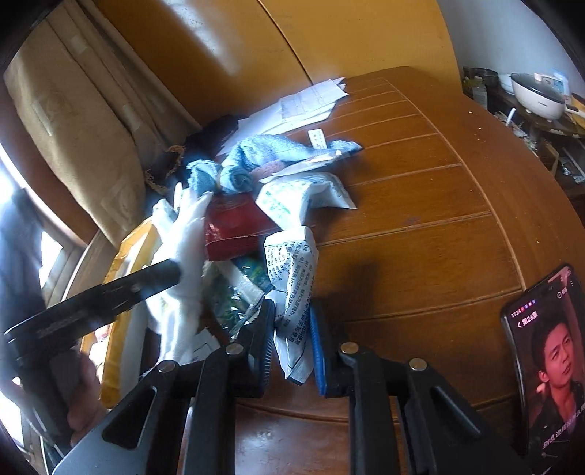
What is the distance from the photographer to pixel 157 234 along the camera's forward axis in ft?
0.96

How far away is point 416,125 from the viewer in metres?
0.22

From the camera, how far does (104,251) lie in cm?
40.9

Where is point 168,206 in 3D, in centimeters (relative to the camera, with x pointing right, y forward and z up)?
(-13.6, 21.8, 4.4)

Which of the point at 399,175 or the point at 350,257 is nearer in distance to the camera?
the point at 350,257

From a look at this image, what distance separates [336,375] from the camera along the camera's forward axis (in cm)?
6.8

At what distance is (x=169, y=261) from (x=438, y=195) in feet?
0.74

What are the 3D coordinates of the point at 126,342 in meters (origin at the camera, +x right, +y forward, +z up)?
(-0.182, 0.182, -0.106)

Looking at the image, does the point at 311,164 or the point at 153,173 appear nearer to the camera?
the point at 311,164

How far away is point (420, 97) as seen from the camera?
0.26 metres

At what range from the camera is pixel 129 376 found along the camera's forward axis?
165mm

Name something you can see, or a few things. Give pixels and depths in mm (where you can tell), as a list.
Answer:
- lit phone (544, 350)
- crumpled white printed packet (288, 263): 115 mm

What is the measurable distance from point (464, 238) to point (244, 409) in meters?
0.20

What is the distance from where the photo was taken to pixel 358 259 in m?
0.16

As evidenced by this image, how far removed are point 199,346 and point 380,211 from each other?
183 millimetres

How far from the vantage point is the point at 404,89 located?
301 mm

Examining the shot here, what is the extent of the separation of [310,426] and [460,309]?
0.371 ft

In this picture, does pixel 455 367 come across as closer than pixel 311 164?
Yes
